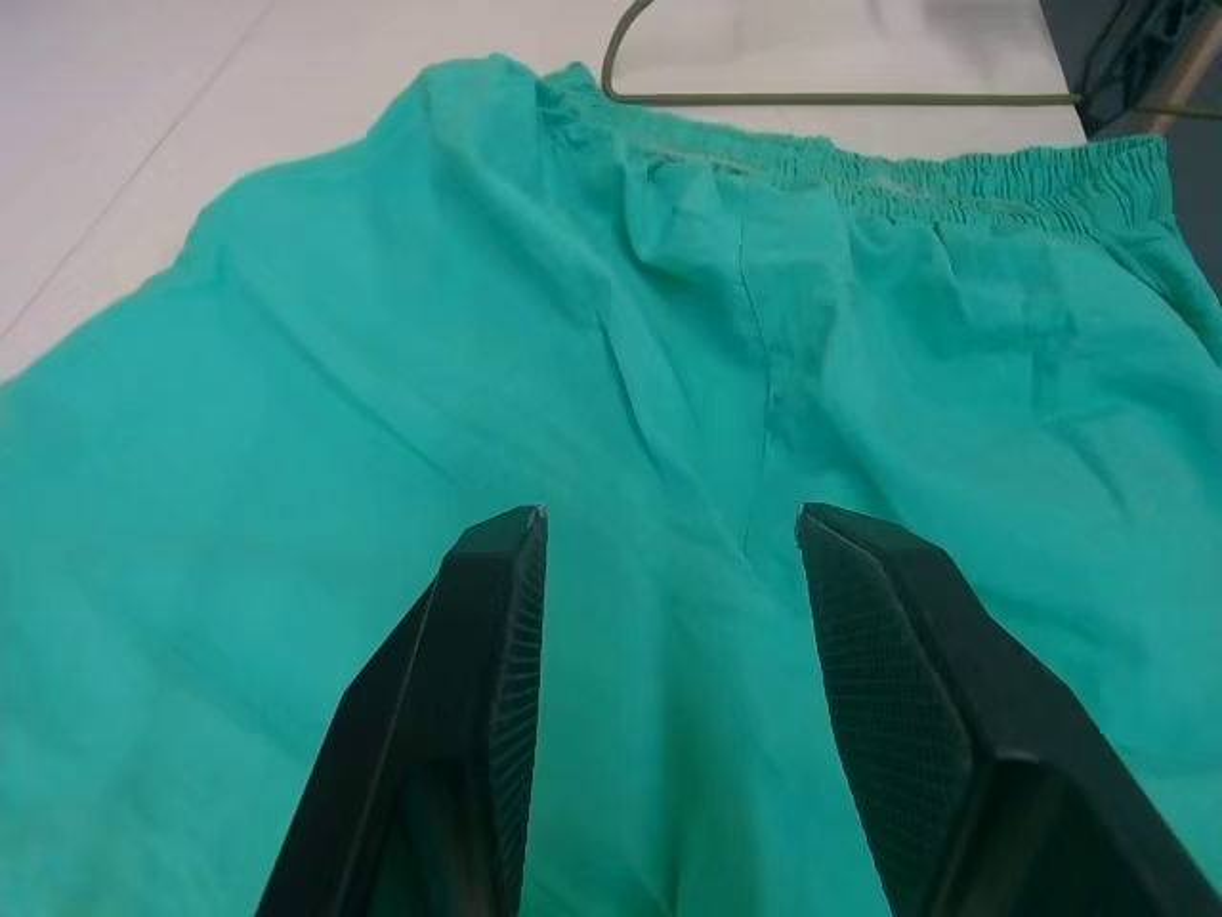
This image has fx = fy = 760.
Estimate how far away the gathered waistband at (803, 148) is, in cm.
25.8
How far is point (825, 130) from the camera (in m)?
0.303
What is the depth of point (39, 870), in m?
0.155
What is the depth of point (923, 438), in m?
0.204
